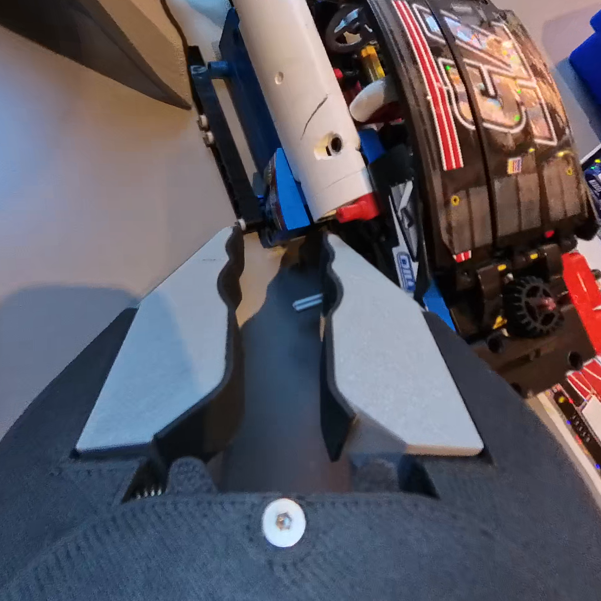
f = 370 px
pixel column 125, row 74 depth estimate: 14 cm
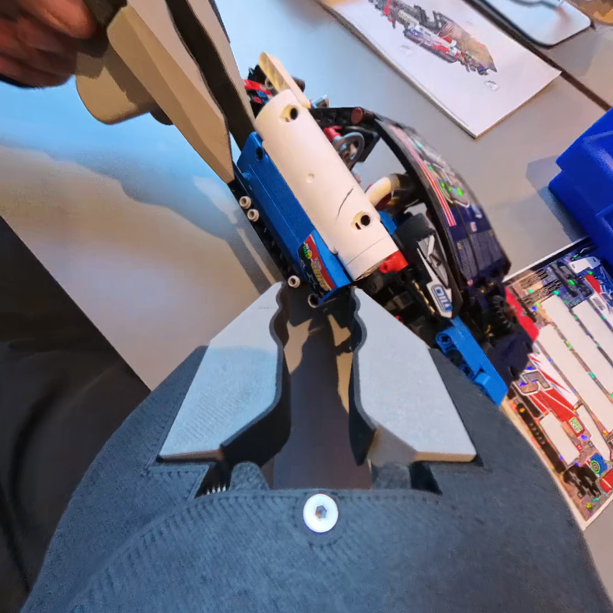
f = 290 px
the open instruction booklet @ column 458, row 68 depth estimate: 33 cm
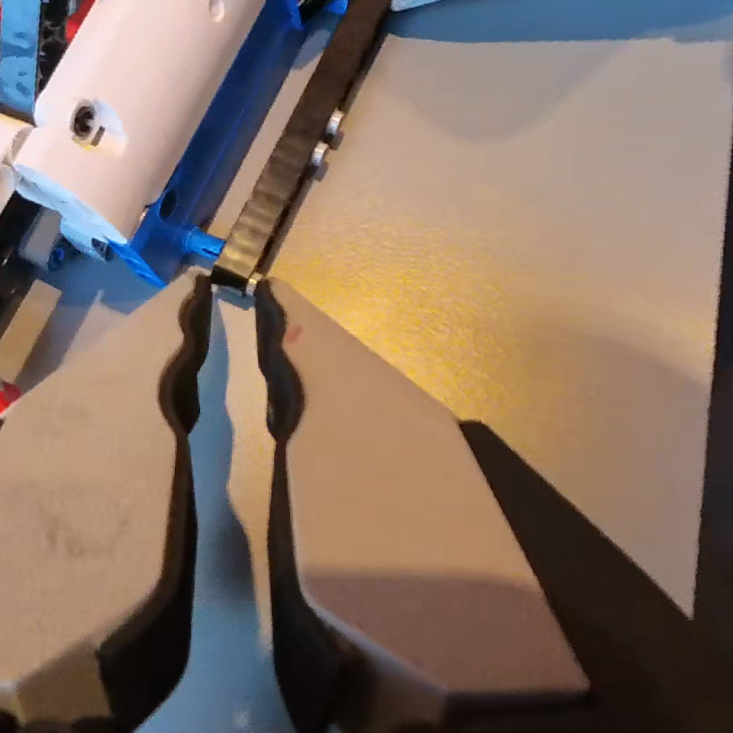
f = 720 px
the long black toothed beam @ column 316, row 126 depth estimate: 16 cm
